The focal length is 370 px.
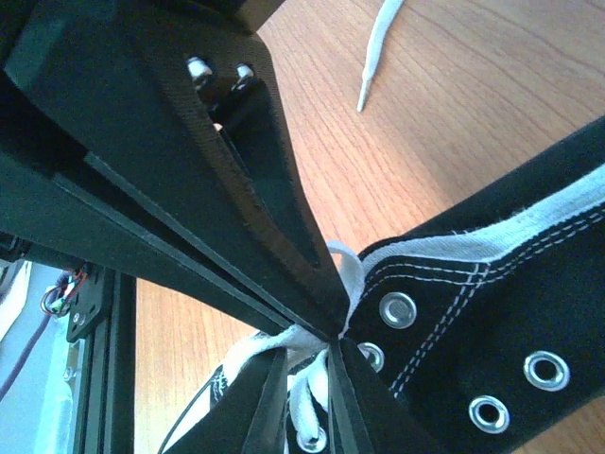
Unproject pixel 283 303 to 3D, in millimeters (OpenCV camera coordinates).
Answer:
(-4, 16, 79)

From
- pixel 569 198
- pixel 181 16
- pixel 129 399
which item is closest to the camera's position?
pixel 181 16

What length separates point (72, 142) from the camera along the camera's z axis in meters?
0.07

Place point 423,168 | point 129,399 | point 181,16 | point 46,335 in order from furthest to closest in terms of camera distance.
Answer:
point 46,335 → point 129,399 → point 423,168 → point 181,16

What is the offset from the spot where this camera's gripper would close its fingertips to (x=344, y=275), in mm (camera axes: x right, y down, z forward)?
(11, -19, 13)

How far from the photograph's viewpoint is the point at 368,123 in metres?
0.21

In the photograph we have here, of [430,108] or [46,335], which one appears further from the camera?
[46,335]

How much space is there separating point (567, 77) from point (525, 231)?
88 mm

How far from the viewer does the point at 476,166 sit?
15.4 centimetres

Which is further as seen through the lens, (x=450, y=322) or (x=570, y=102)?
(x=570, y=102)

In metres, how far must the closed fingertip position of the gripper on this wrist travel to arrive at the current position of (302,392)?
0.03

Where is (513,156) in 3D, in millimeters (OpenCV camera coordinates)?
(83, -28, 146)

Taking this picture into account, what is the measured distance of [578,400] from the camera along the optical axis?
0.08 m

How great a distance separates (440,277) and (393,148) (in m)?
0.10

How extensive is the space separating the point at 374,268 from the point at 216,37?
0.233 ft

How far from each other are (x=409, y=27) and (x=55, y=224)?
0.21 m

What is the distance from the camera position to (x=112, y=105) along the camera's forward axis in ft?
0.18

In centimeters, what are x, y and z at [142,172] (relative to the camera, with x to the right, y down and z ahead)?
(-2.6, -0.9, 6.0)

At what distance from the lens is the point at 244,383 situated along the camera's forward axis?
67mm

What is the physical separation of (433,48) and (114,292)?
32.6cm

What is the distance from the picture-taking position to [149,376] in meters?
0.25

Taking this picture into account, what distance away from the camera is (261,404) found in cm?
6.0

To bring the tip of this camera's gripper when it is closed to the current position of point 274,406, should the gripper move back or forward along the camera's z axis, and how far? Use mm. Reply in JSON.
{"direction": "back", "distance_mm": 27}

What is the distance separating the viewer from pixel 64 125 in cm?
5.6

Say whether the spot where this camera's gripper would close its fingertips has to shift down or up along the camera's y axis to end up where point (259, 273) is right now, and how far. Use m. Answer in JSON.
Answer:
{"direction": "up", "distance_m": 0.024}

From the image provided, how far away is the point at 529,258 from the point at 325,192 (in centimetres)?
12.4

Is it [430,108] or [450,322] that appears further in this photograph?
[430,108]
